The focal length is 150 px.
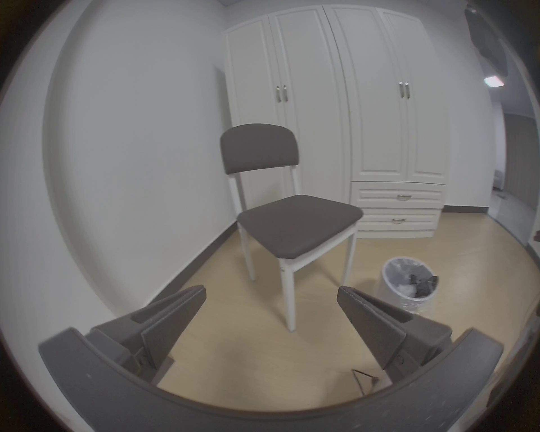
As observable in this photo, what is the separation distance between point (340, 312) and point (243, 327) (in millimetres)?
439

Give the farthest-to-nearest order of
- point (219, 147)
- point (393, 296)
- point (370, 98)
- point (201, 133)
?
point (219, 147), point (201, 133), point (370, 98), point (393, 296)

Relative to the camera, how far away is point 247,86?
31.03 inches

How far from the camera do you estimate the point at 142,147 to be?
0.55 metres

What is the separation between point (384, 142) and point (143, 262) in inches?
59.95

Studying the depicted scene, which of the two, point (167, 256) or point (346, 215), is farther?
point (167, 256)

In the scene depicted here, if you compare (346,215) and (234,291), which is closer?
(346,215)

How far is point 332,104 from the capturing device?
70.6 centimetres

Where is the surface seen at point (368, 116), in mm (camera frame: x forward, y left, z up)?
(666, -597, 610)

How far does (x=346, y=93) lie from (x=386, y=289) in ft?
3.37

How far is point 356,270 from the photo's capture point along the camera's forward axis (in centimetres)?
75.1

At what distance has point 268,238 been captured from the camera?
0.40 m

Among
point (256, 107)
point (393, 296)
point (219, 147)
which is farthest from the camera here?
point (219, 147)

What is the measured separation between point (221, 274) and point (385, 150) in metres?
1.32

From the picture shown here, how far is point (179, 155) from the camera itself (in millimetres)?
789

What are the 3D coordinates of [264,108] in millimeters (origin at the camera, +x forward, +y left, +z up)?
(832, 34, 722)

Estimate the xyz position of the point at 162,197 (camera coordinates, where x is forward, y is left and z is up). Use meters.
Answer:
(0.700, 0.603, 0.108)

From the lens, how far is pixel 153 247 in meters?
0.64

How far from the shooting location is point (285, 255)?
33.3 cm

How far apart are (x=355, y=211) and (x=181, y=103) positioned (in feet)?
3.90

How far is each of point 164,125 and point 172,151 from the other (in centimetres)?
16.7

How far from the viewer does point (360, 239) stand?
100.8cm

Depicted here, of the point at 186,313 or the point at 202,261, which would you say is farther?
the point at 202,261
